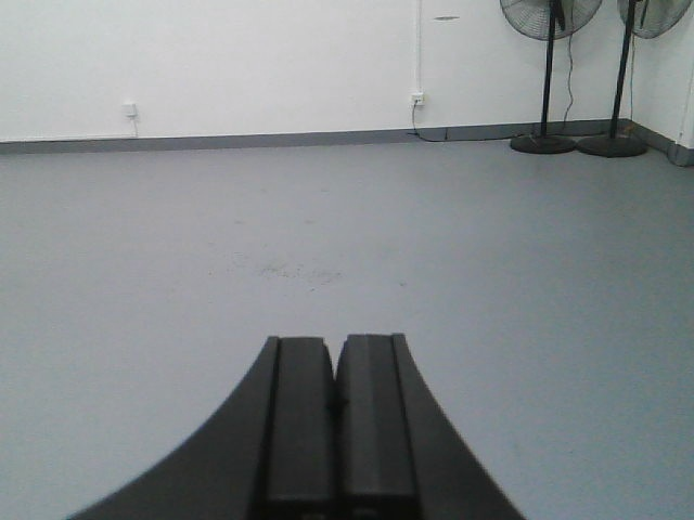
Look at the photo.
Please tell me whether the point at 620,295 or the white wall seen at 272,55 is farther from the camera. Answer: white wall seen at 272,55
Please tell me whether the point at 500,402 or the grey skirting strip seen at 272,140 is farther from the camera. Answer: grey skirting strip seen at 272,140
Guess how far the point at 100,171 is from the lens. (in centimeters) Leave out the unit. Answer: 353.5
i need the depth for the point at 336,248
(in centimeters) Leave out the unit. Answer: 225.5
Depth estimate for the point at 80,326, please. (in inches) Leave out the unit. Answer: 71.4
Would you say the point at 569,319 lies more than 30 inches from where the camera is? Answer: Yes.
